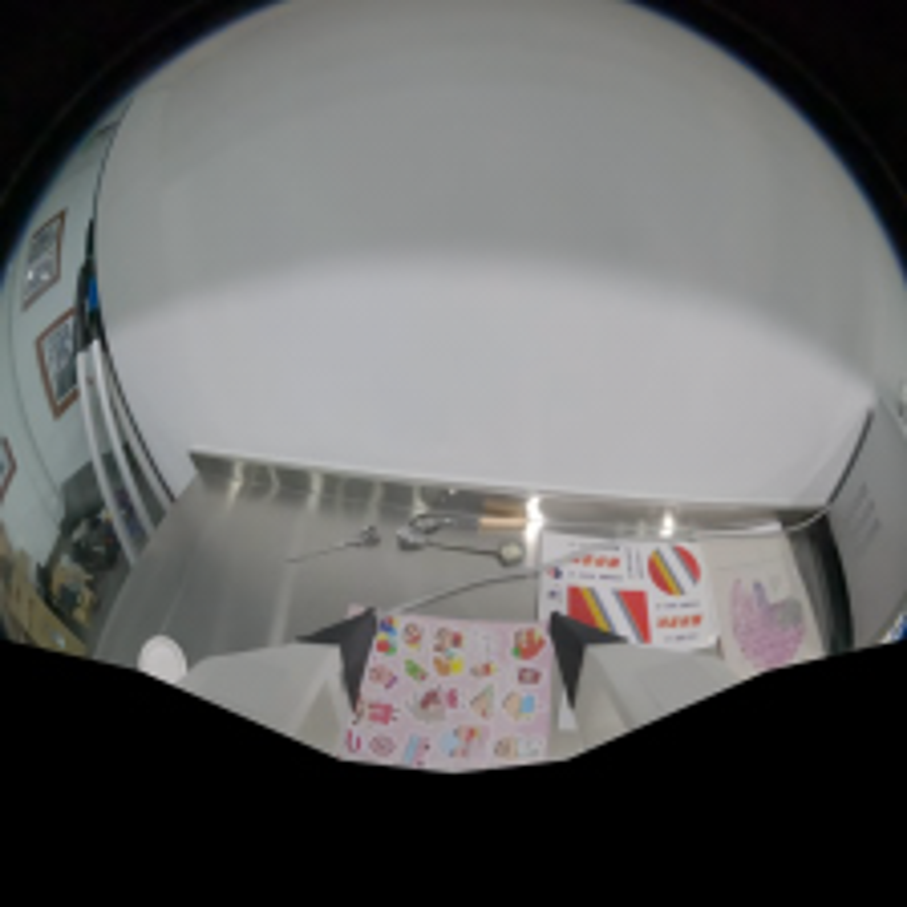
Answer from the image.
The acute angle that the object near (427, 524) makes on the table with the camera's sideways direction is 1°.
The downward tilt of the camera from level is 39°.
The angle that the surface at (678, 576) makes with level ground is 0°.
